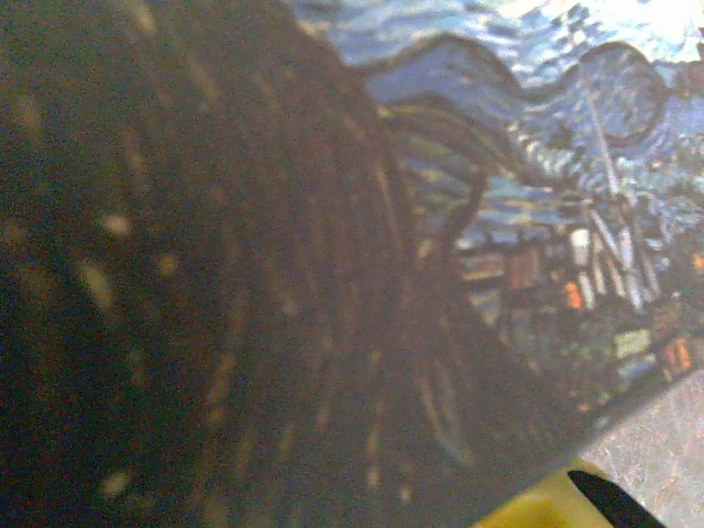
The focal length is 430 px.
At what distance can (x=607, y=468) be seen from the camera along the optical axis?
6.70 inches

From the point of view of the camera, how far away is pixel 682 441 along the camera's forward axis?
21.1cm

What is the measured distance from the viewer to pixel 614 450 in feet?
0.577

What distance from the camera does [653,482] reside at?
0.187 meters
